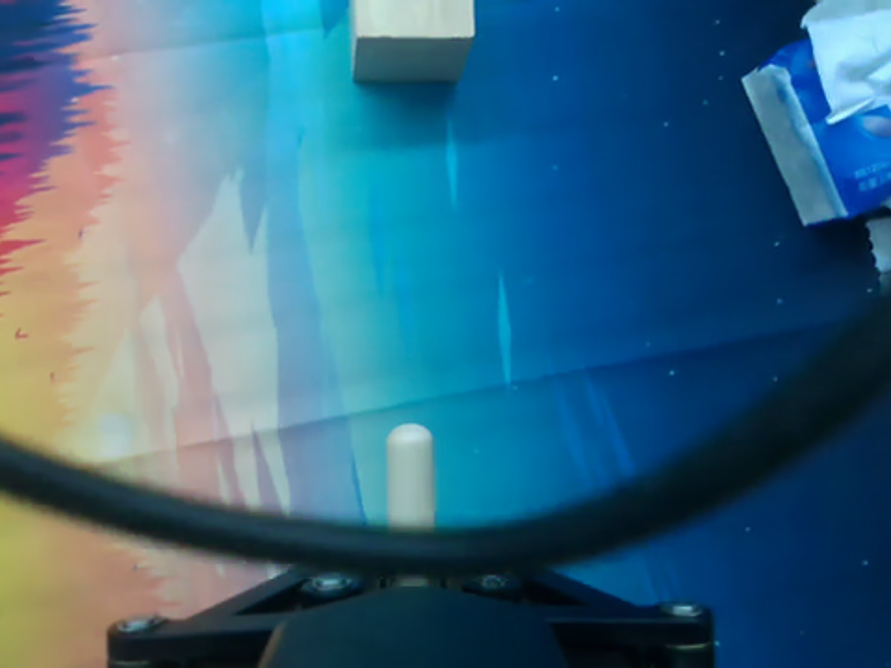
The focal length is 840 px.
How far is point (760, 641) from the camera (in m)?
0.451
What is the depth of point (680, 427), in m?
0.460
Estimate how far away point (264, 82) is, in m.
0.460
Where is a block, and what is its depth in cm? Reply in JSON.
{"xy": [411, 34], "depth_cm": 41.0}
